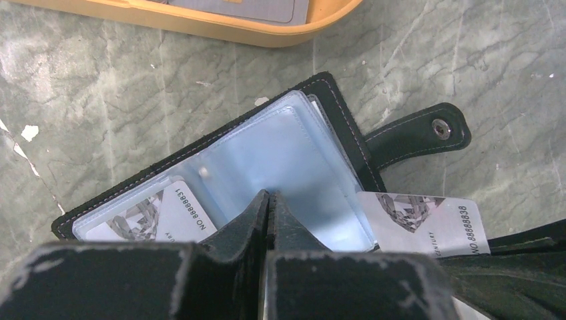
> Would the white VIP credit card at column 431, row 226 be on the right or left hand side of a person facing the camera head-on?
left
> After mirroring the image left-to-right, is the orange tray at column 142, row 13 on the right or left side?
right
